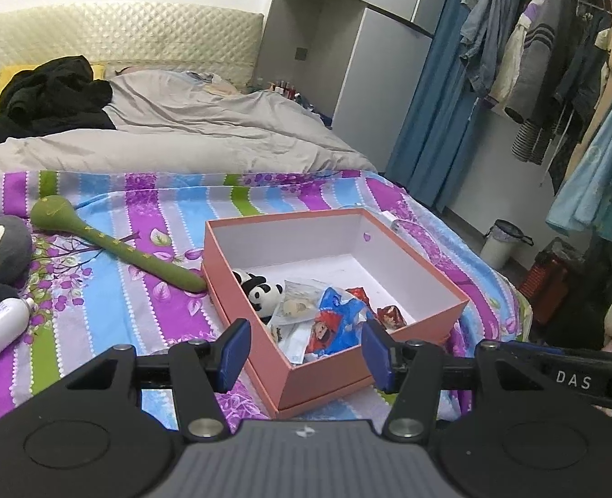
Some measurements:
> What distance separates the blue packet located at (335, 326) from the camera in m? Leave out the unit.
0.502
> Please determine how far apart the blue packet located at (335, 326) and the green mallet located at (126, 253) are. Answer in m. Leave out the unit.
0.397
> Which is closer: the green mallet located at (126, 253), the striped sheet located at (95, 299)?
striped sheet
